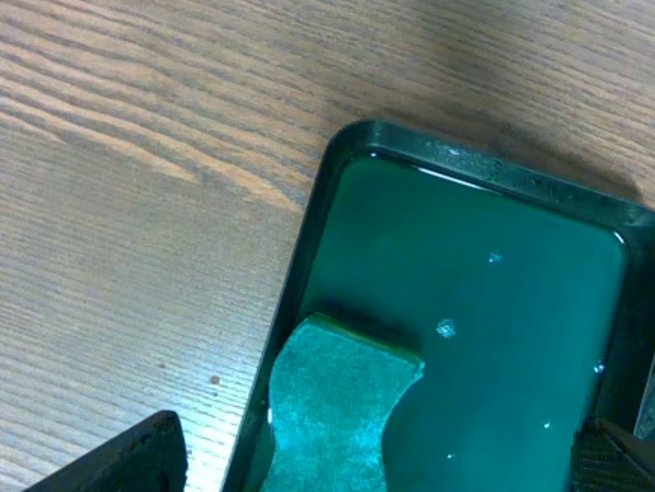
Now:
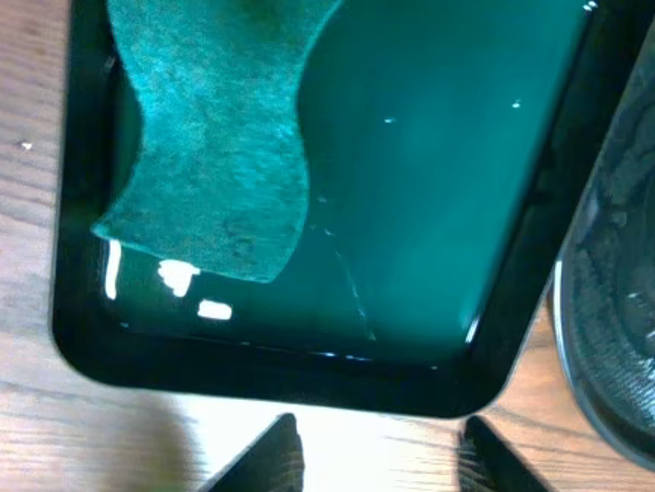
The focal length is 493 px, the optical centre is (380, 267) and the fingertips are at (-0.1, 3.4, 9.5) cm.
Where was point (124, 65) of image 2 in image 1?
[271, 412]
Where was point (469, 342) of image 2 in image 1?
out of view
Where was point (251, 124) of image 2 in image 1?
[350, 458]
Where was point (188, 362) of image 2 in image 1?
out of view
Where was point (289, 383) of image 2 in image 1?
out of view
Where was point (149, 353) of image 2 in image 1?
out of view
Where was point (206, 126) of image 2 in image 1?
[319, 461]
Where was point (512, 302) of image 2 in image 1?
out of view
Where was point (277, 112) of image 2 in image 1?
[369, 448]
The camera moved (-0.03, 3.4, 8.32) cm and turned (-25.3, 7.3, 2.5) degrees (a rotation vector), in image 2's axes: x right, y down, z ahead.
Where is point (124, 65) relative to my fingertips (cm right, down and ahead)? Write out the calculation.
Same point in image 1: (271, 412)
Lens distortion: small
Without the rotation = (271, 412) rotated by (25.3, -7.3, -2.5) degrees = (208, 197)
Parallax in y = 197 - 65 = 132 px
Pixels from centre = 197 - 267 = -70 px
Depth = (focal length * move down - pixels from centre * move ahead) / parallax = (493 * 3.4 - (-70) * 8.32) / 132 = (1676.2 - (-582.4)) / 132 = 2258.6 / 132 = 17.1 cm
Right of the camera: about -9.0 cm
Down from the camera: about -7.1 cm
From the fingertips = (right, down, depth) - fingertips = (-9.0, -7.1, 17.1) - (-0.1, 3.4, 9.5) = (-8.9, -10.5, 7.6) cm
Between the fingers? no
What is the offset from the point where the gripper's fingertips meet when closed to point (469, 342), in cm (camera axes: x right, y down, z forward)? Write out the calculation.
Same point in image 1: out of view, so can't triangulate
Depth: about 25.3 cm
Right of the camera = (x - centre x) * depth / focal length = (469 - 380) * 25.3 / 493 = 4.6 cm
Down from the camera = (y - centre y) * depth / focal length = (342 - 267) * 25.3 / 493 = 3.8 cm
From the fingertips = (right, down, depth) - fingertips = (4.6, 3.8, 25.3) - (-0.1, 3.4, 9.5) = (4.7, 0.4, 15.8) cm
Between the fingers? no
